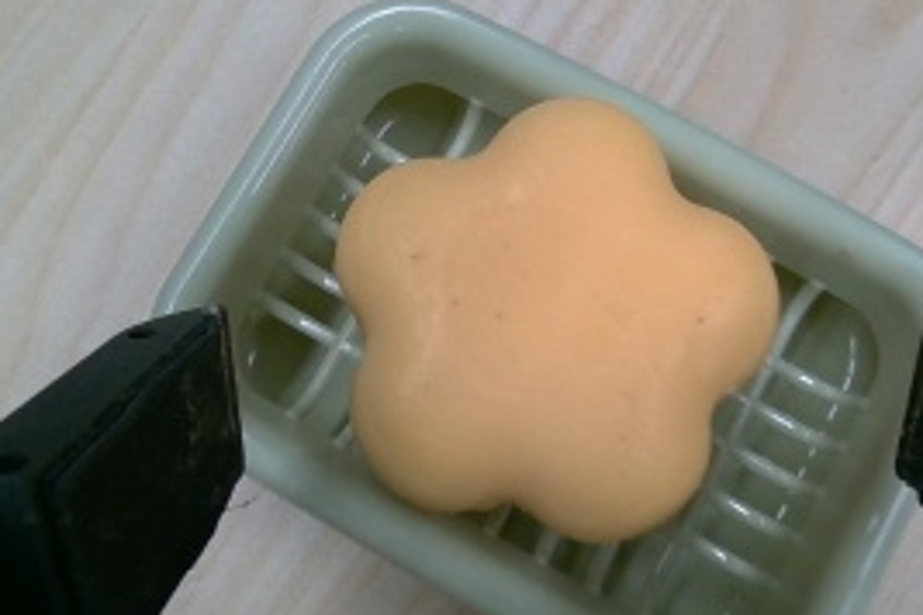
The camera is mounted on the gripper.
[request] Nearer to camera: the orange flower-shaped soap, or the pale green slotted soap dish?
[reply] orange flower-shaped soap
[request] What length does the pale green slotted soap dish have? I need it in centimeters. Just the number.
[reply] 12.2
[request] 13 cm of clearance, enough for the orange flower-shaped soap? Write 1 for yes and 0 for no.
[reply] 1
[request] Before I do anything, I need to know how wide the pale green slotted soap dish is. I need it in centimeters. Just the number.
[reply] 8.7
